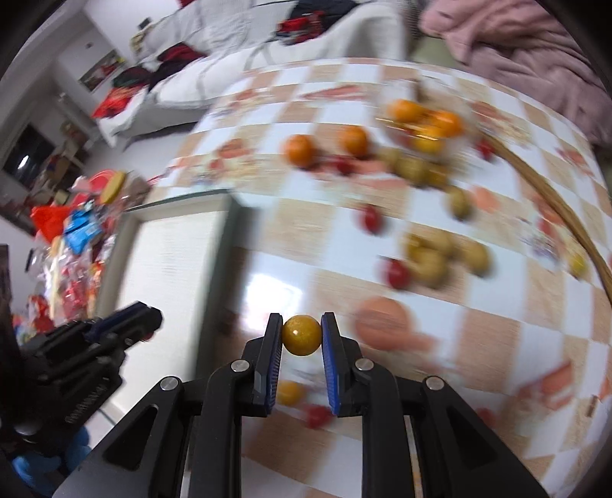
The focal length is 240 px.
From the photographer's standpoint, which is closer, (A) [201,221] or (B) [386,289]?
(B) [386,289]

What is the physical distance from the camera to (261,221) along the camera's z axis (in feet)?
0.781

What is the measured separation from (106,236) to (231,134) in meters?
0.561

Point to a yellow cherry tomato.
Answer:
(301,334)

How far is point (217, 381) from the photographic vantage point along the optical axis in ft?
0.206

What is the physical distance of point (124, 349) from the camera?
0.385ft

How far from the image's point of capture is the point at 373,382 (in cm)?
6.3

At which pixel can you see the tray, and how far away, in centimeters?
[172,253], 25.5 centimeters

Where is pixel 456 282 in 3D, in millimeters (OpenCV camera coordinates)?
(128, 17, 163)

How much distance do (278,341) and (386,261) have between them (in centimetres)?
12.8

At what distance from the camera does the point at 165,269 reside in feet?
0.820

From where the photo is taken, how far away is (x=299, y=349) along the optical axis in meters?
0.110

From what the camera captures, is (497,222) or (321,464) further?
(497,222)

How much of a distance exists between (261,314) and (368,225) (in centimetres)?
11.9

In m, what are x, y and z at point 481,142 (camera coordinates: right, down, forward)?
(0.204, -0.134, 0.180)

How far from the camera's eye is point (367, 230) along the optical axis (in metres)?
0.193

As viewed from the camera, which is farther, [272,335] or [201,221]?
[201,221]

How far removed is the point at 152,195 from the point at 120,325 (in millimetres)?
286

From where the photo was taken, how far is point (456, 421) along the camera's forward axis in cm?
4.5
